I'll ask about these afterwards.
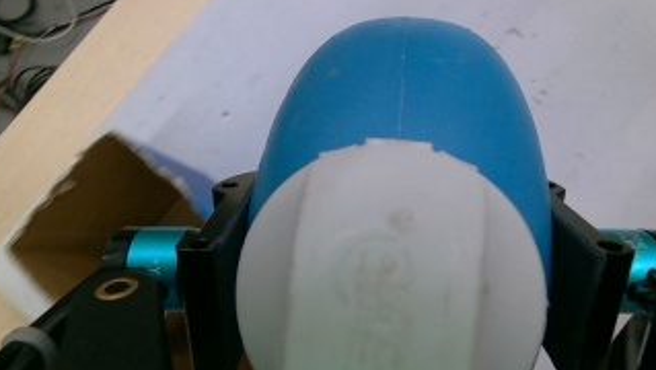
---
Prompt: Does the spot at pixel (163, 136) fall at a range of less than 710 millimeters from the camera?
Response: Yep.

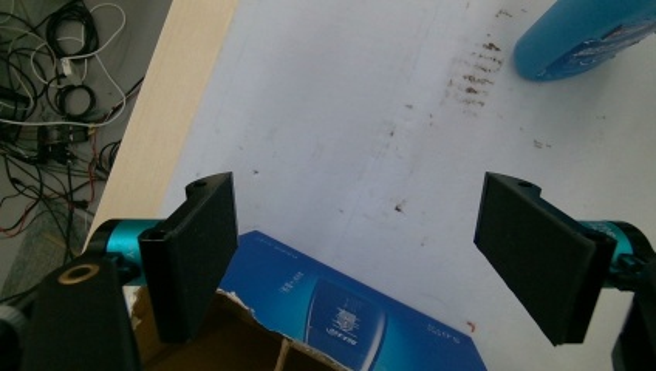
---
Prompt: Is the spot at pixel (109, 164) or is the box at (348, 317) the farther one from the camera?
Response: The spot at pixel (109, 164).

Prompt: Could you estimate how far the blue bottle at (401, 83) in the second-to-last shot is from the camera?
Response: 81 millimeters.

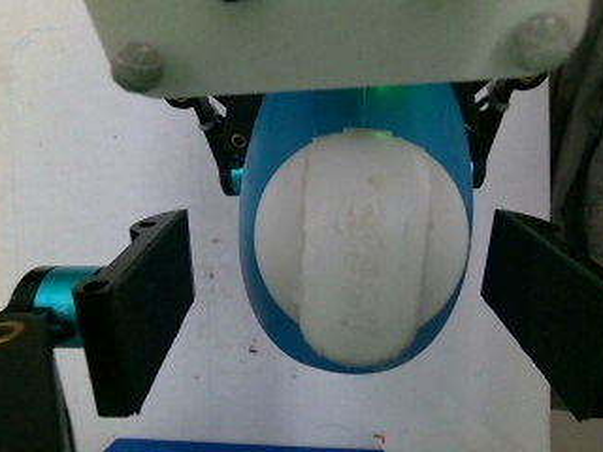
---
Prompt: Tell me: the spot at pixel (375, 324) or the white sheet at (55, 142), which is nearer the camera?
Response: The spot at pixel (375, 324).

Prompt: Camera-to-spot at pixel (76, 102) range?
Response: 374 millimeters.

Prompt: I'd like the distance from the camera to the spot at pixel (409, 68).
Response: 63 millimeters.

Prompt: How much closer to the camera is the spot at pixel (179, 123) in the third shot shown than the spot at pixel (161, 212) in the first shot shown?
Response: 55 millimeters.

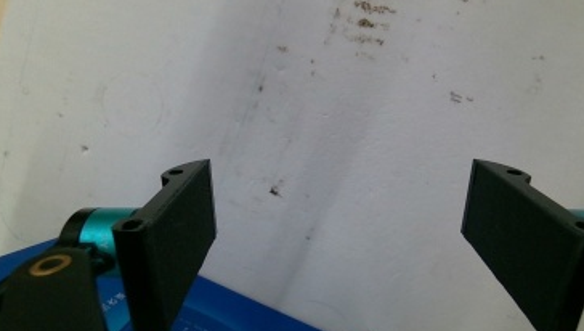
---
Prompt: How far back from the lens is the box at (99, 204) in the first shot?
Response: 326 millimeters.

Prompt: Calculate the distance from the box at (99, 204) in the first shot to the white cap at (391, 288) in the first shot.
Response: 320 millimeters.

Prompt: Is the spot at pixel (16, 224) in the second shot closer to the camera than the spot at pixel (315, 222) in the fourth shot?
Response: Nope.

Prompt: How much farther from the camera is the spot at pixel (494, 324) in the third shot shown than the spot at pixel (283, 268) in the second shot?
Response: 61 millimeters.

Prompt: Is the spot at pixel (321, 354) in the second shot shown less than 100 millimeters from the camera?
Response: Nope.

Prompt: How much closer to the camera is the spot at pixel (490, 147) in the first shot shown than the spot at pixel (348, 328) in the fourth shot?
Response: 186 millimeters.

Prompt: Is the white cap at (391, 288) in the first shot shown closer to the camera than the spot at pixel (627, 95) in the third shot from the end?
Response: Yep.

